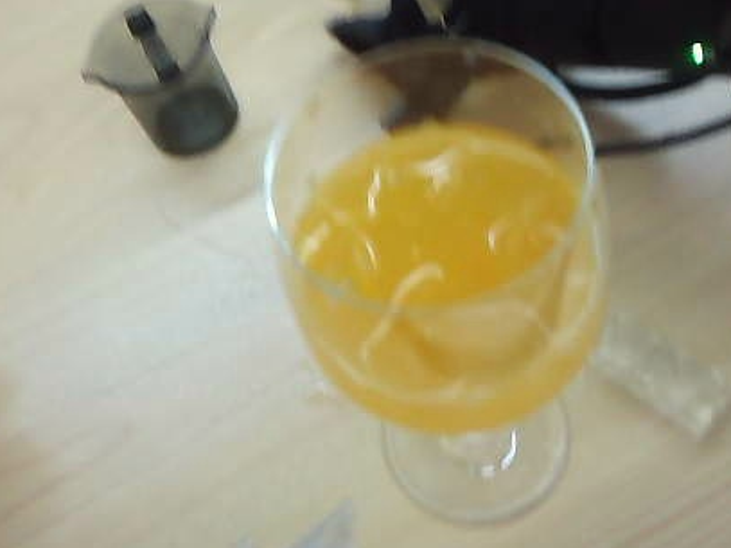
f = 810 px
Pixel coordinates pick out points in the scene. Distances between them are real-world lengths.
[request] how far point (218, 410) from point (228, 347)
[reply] about 30 millimetres
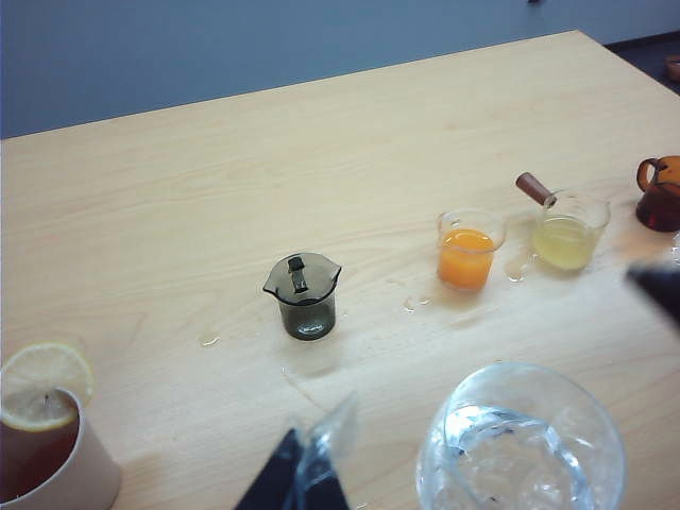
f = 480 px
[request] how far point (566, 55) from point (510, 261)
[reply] about 488 millimetres
